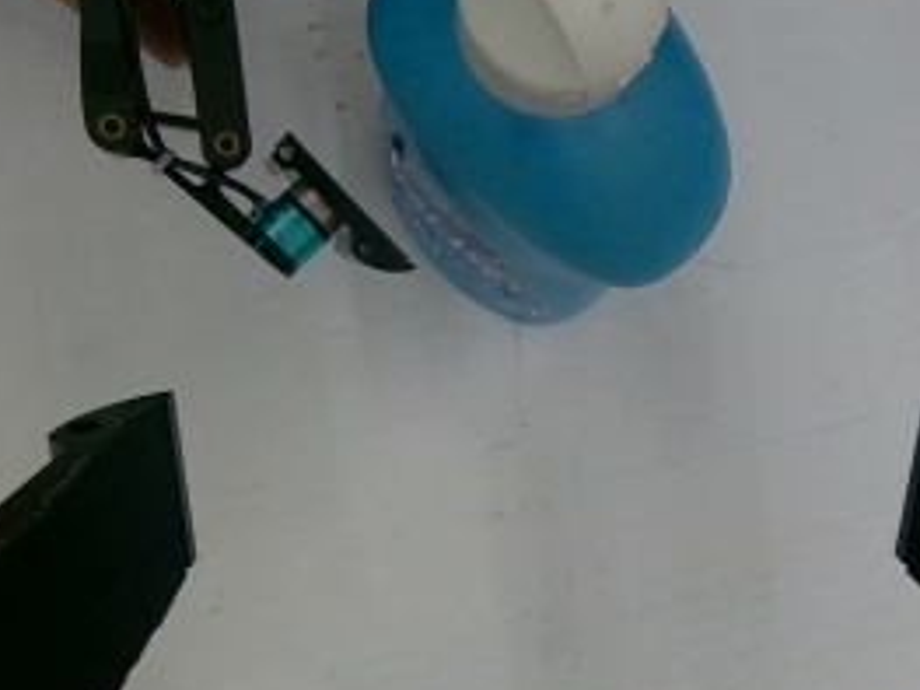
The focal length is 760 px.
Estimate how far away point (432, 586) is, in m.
0.299
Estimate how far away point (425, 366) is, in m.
0.301
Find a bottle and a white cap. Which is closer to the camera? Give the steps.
Bottle: pixel (550, 120), depth: about 13.0 cm
White cap: pixel (561, 12), depth: about 10.8 cm
Comparison: 10.8 < 13.0
Answer: white cap
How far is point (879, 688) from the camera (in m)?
0.305
